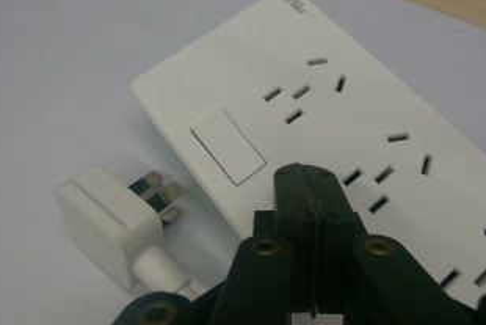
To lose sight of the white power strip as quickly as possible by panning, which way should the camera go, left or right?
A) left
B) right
A) left
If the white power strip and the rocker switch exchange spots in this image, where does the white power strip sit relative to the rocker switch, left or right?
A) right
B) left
B) left
